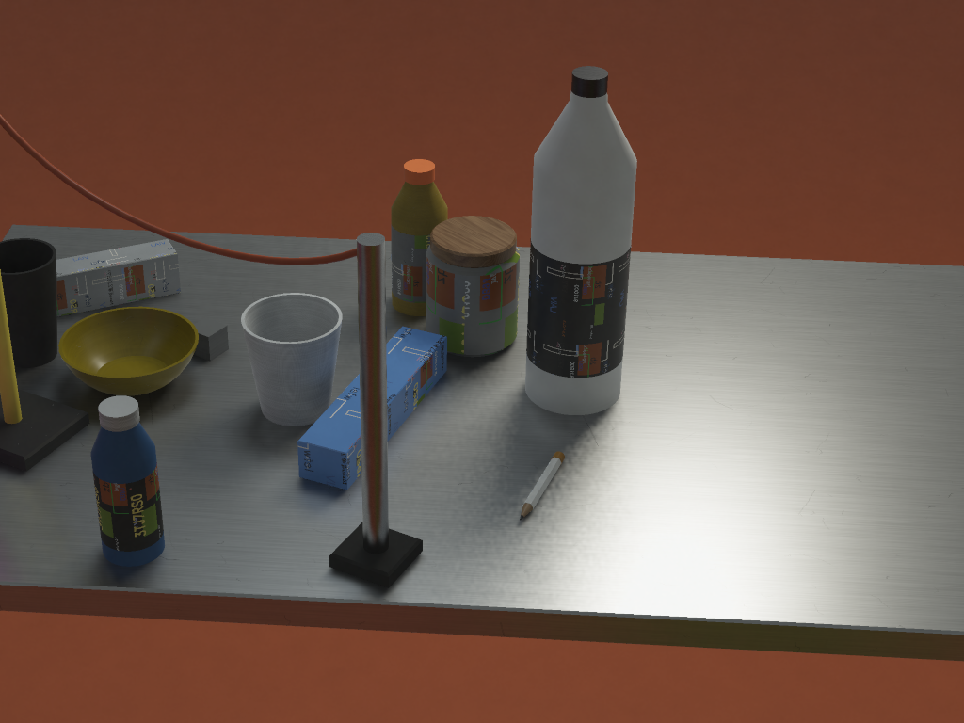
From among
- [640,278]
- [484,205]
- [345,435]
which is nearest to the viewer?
[345,435]

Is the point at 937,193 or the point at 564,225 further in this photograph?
the point at 937,193

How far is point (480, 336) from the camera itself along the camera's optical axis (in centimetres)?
161.4

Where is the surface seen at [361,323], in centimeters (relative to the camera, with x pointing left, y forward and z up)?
(8.8, 124.4, 2.8)

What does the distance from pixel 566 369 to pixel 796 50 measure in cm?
332.5

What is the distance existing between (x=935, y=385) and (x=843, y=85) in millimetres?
2979

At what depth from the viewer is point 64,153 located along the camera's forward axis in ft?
13.136

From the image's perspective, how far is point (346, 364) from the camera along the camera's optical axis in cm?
161.6

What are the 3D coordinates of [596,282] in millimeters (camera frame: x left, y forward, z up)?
(-98, 1480, 68)

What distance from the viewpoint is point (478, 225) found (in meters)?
1.622

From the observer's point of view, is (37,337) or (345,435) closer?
(345,435)

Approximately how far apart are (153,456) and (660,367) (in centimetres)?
52.0

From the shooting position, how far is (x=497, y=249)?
1.581 meters

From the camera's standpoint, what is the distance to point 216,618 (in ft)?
4.401

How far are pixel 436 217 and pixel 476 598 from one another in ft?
1.482

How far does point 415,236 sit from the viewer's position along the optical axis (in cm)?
164.9

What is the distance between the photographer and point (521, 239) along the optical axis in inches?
144.98
